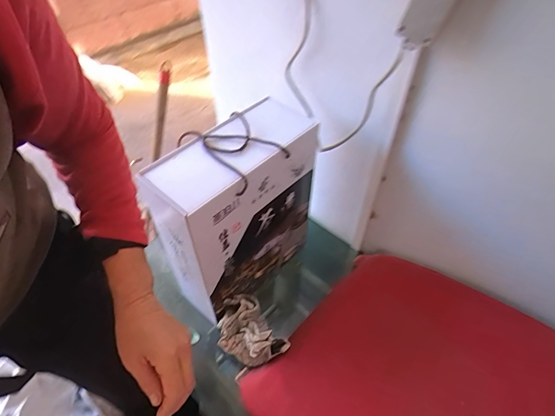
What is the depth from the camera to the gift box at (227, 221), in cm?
72.5
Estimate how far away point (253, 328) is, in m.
0.66
